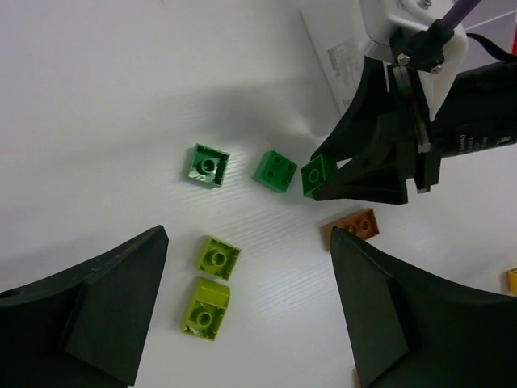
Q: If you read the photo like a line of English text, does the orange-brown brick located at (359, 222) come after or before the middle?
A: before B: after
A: B: after
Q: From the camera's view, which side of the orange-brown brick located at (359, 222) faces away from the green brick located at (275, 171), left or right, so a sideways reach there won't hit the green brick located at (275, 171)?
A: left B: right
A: B: right
